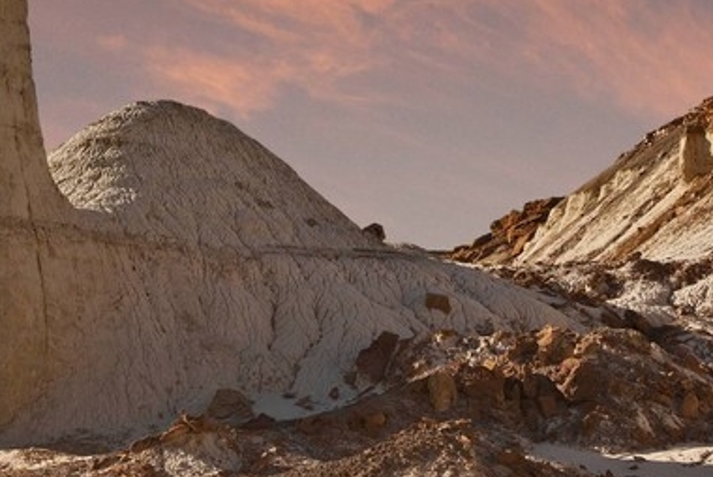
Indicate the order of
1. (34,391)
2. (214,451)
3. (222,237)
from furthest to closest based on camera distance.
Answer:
(222,237) > (34,391) > (214,451)

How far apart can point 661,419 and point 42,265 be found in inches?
415

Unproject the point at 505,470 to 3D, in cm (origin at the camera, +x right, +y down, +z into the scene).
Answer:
(180, 280, 1817)

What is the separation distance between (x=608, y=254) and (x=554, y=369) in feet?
103

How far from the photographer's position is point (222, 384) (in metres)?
26.3

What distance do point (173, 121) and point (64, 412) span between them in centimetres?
876

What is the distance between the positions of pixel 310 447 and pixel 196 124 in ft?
39.1

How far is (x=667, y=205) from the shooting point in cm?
5702

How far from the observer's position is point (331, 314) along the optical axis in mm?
28423

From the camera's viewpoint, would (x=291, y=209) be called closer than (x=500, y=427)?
No

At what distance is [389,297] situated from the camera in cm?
2977

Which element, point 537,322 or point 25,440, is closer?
point 25,440

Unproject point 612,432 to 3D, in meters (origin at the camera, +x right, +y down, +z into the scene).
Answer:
(3.98, 3.02, 23.42)

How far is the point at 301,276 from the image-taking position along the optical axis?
2921cm

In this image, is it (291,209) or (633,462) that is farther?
(291,209)

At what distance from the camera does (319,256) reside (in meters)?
30.3

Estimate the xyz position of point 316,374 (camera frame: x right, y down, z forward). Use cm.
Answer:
(-73, 245, 2681)

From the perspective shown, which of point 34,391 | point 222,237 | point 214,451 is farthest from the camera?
point 222,237

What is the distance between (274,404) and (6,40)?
796cm

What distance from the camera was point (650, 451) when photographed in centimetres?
2303

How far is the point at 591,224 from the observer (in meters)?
62.6

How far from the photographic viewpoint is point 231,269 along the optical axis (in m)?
28.3

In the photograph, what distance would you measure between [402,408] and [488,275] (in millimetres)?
9657
